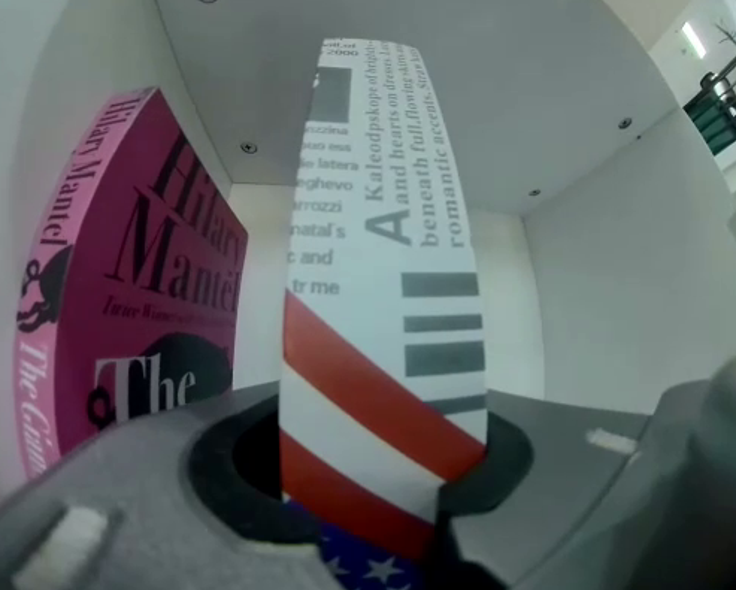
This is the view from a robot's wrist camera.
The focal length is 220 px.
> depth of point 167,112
~0.058 meters
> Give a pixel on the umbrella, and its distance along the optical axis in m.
no umbrella visible
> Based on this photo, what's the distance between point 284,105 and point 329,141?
~0.104 meters
